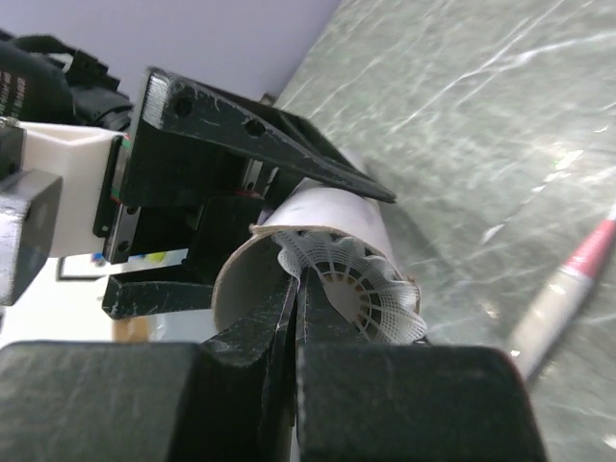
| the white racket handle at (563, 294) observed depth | 11.1 in |
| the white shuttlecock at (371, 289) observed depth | 5.7 in |
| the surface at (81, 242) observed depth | 6.8 in |
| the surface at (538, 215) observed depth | 13.0 in |
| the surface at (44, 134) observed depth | 5.7 in |
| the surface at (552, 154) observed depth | 13.2 in |
